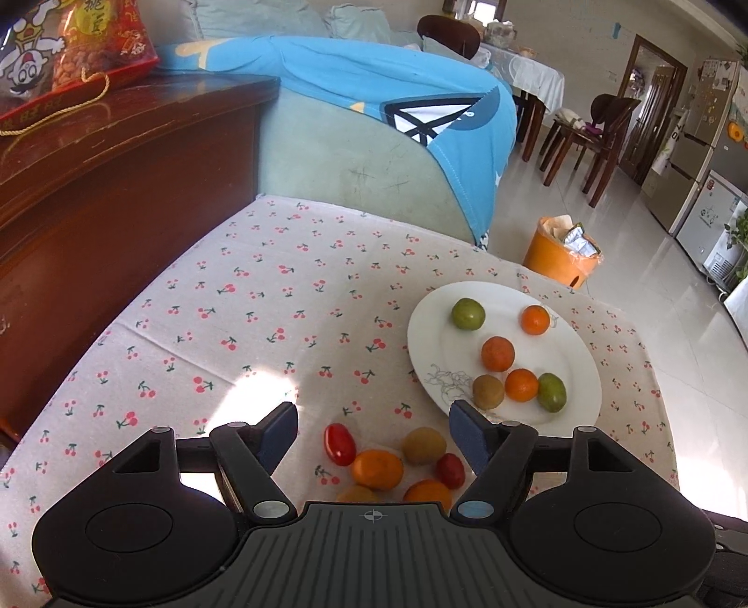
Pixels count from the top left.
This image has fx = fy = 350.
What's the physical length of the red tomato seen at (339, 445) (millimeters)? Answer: about 30 mm
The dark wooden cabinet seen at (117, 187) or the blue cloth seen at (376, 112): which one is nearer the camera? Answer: the dark wooden cabinet
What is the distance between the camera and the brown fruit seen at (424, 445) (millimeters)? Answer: about 224 mm
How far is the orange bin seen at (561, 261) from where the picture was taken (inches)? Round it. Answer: about 30 in
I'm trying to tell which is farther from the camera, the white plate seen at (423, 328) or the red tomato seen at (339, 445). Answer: the white plate
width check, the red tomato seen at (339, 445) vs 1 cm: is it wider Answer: yes
